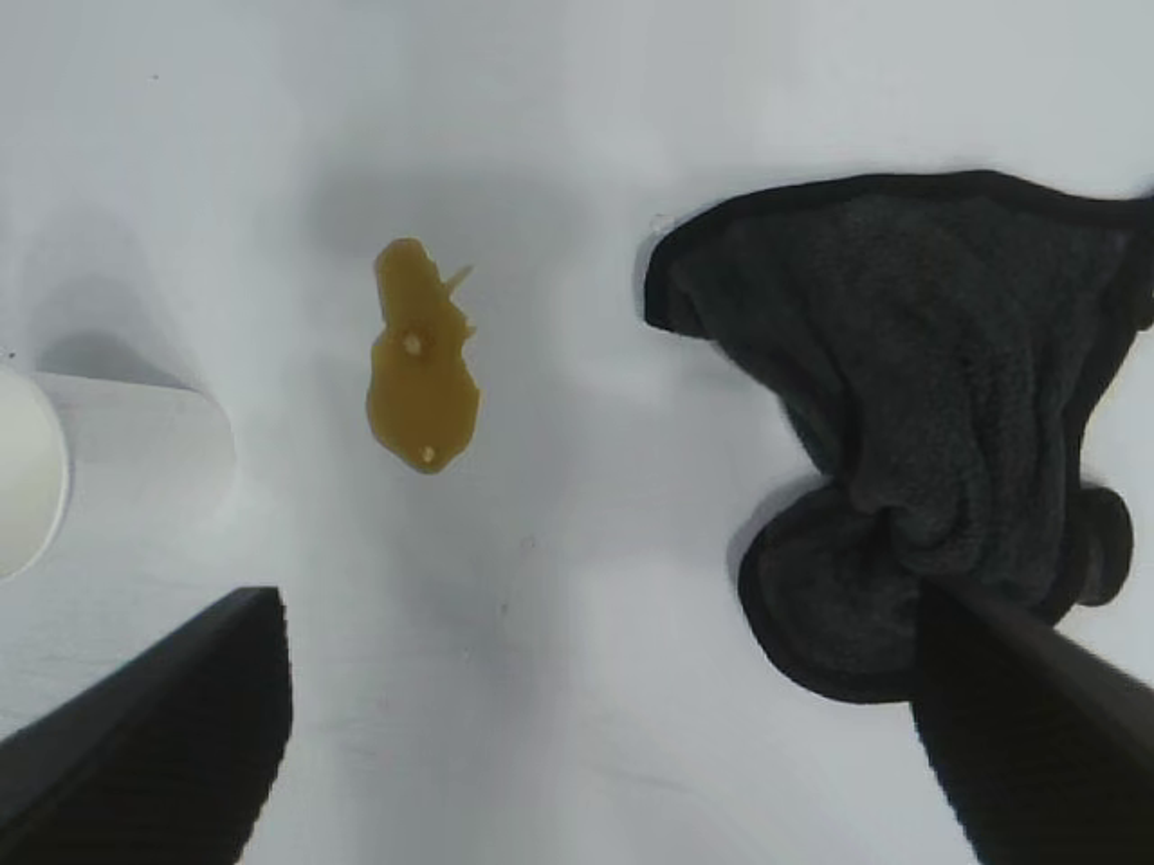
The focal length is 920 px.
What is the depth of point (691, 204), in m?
0.286
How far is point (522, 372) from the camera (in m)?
0.302
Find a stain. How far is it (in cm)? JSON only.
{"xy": [419, 370], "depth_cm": 31.2}
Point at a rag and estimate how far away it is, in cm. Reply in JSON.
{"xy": [938, 399], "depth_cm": 25.0}
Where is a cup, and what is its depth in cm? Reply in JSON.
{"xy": [109, 460], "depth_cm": 28.3}
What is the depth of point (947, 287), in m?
0.253
